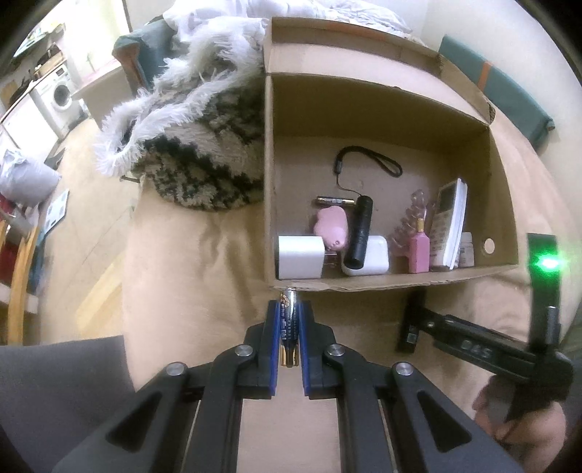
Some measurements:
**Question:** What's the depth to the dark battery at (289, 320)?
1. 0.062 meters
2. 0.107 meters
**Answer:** 2.

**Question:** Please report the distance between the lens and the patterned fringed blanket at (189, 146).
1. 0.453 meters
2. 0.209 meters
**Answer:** 2.

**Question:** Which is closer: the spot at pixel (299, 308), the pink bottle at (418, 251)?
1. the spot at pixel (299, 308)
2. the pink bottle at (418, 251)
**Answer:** 1.

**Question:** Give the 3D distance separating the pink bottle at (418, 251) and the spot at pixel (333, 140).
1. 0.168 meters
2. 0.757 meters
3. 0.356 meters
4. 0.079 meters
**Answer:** 1.

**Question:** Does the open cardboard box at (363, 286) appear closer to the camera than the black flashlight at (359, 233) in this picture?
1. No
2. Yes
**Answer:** 2.

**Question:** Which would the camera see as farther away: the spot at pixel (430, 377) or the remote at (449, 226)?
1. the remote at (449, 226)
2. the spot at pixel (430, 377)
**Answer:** 1.

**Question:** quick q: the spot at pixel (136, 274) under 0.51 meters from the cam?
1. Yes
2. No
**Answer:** 1.

